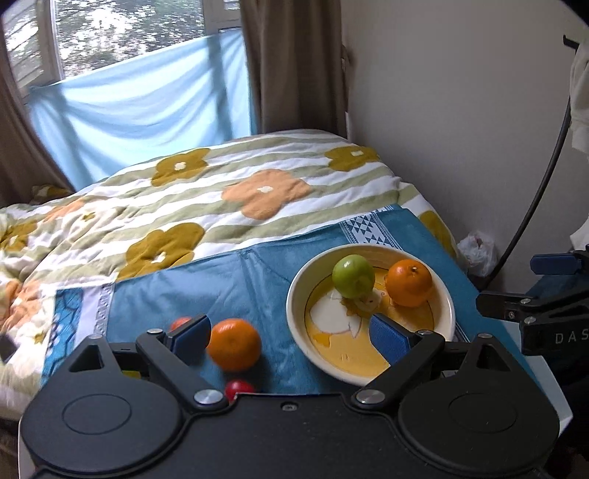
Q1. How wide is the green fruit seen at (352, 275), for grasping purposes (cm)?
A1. Around 5.1 cm, I'd say.

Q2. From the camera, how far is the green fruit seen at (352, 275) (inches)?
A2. Approximately 12.3 in.

